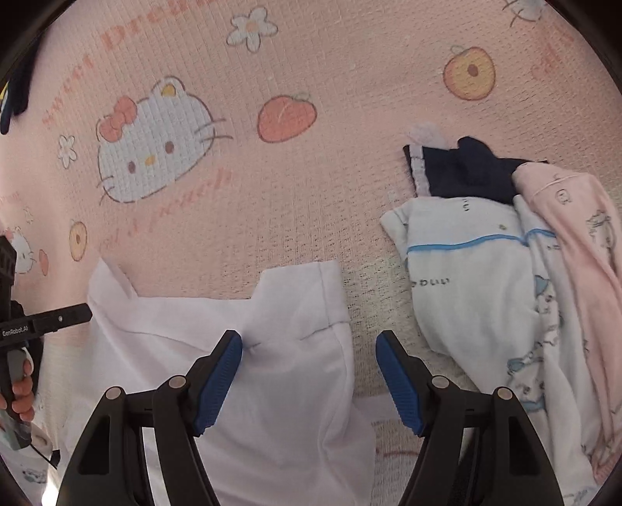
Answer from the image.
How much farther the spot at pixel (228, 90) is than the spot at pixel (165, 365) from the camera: 0.064 m.
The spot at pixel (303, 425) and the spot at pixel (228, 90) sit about 0.303 m from each other.
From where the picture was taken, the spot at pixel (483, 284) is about 0.094 m away.
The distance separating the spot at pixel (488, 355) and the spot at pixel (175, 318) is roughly 0.195 m.
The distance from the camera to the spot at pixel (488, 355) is 0.090 m.
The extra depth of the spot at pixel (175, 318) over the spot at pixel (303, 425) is 0.048 m.
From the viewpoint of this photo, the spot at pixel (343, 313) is 0.116 m away.
